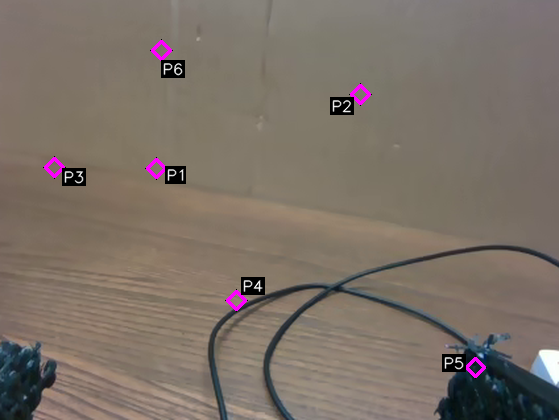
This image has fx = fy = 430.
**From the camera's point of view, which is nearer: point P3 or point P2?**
Point P2

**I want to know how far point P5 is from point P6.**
62.0 centimetres

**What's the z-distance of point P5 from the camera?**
9.1 centimetres

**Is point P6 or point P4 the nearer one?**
Point P4

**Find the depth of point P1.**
68.2 centimetres

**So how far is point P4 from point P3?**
45.2 centimetres

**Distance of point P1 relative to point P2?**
33.6 centimetres

